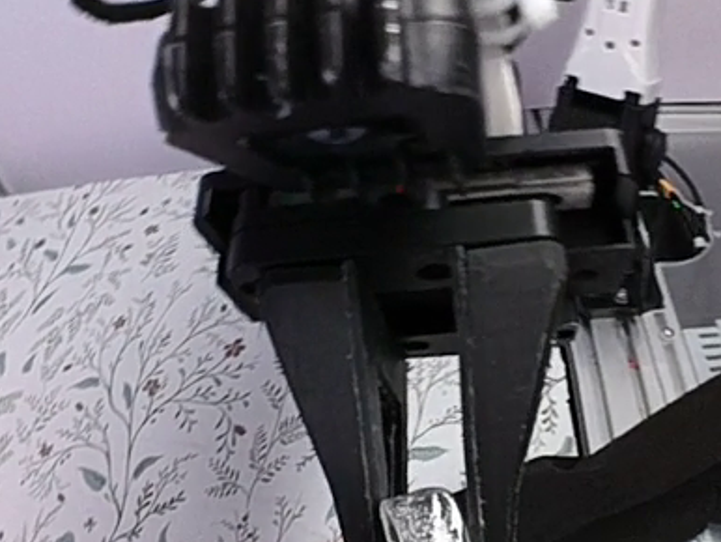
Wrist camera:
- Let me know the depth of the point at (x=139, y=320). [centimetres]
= 55.0
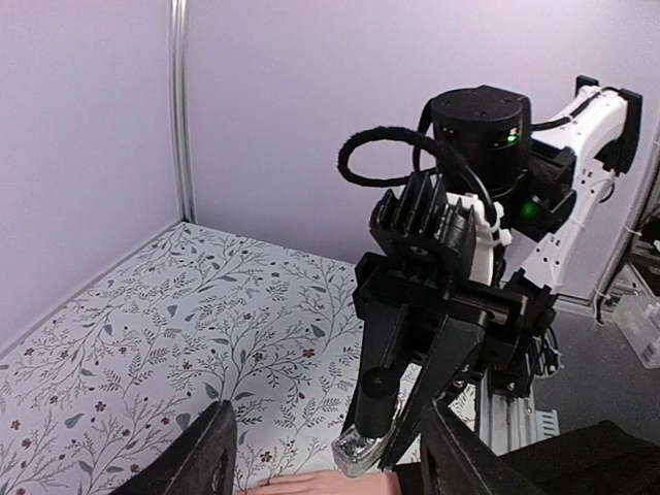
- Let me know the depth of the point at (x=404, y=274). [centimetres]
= 18.6
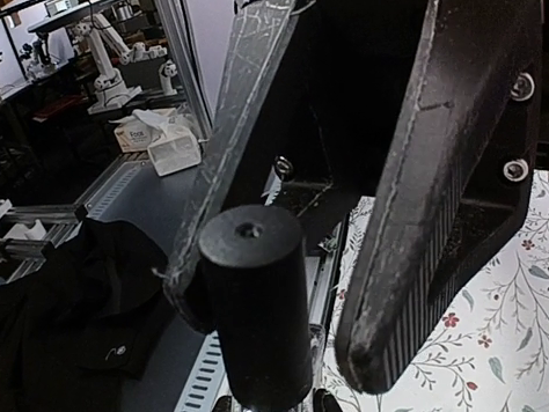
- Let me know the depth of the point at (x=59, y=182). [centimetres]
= 289.3
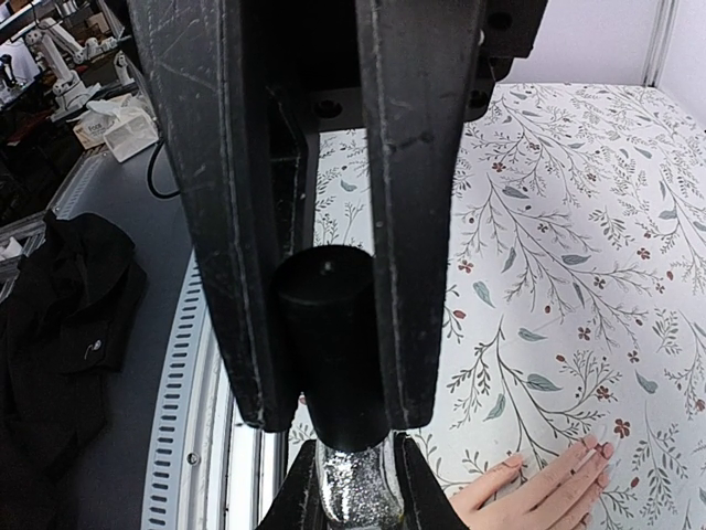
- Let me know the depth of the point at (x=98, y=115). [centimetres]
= 65.2
